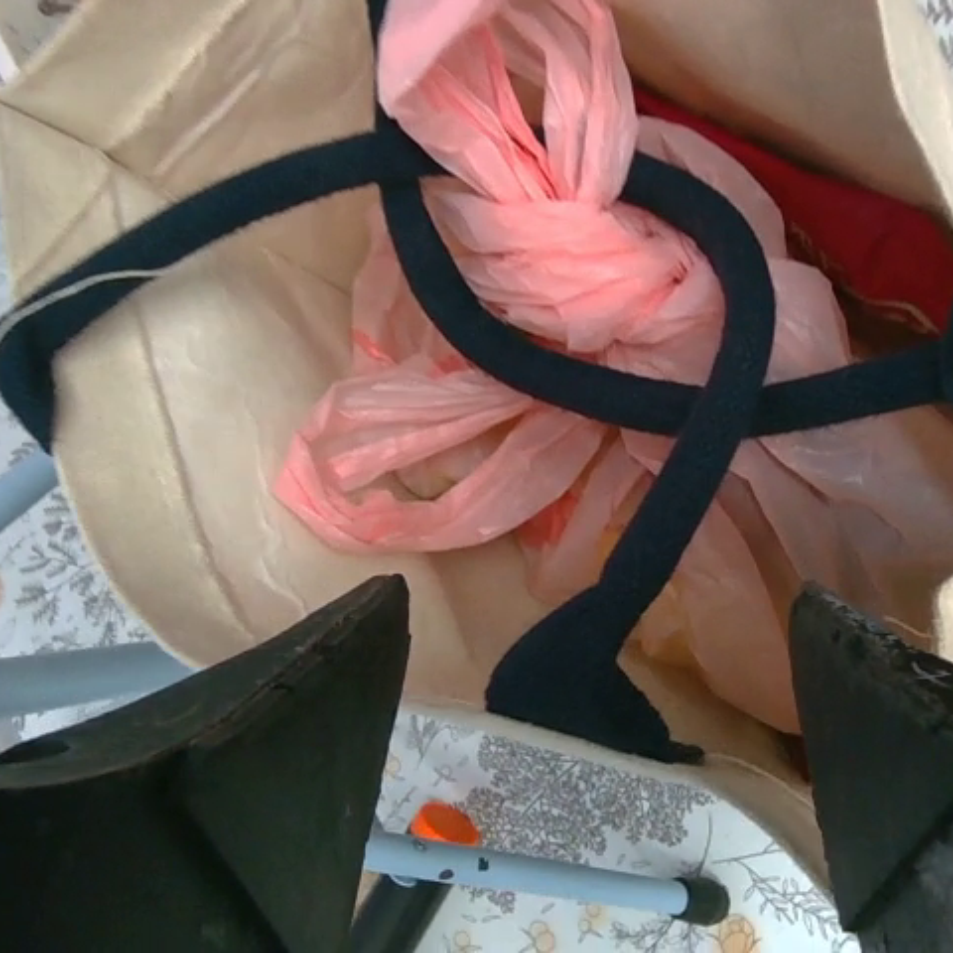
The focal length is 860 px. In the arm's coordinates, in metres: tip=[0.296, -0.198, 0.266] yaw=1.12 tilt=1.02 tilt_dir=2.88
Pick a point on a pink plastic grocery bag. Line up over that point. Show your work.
Pink plastic grocery bag: at (427, 447)
Where the gripper would land: (598, 593)
Error right in the image ≈ -0.078 m
Error up in the image ≈ 0.042 m
Image right, in the arm's axes = (cos(yaw), sin(yaw)) = (cos(1.12), sin(1.12)) = (0.436, 0.900)
Image up, in the arm's axes = (-sin(yaw), cos(yaw)) = (-0.900, 0.436)
Move = error right · image right + error up · image up = -0.078 · (0.436, 0.900) + 0.042 · (-0.900, 0.436) = (-0.072, -0.052) m
Target = tip + move = (0.296, -0.198) + (-0.072, -0.052) = (0.224, -0.250) m
Distance to move = √((-0.072)² + (-0.052)²) = 0.089 m
Lined up to begin with (within 0.02 m)? 0.089 ≥ 0.02, so no
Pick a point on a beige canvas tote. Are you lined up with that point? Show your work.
Beige canvas tote: at (217, 378)
Where the gripper would land: (598, 593)
Error right in the image ≈ -0.124 m
Error up in the image ≈ 0.058 m
Image right, in the arm's axes = (cos(yaw), sin(yaw)) = (cos(1.12), sin(1.12)) = (0.436, 0.900)
Image up, in the arm's axes = (-sin(yaw), cos(yaw)) = (-0.900, 0.436)
Move = error right · image right + error up · image up = -0.124 · (0.436, 0.900) + 0.058 · (-0.900, 0.436) = (-0.106, -0.086) m
Target = tip + move = (0.296, -0.198) + (-0.106, -0.086) = (0.190, -0.284) m
Distance to move = √((-0.106)² + (-0.086)²) = 0.136 m
Lined up (within 0.02 m)? 0.136 ≥ 0.02, so no
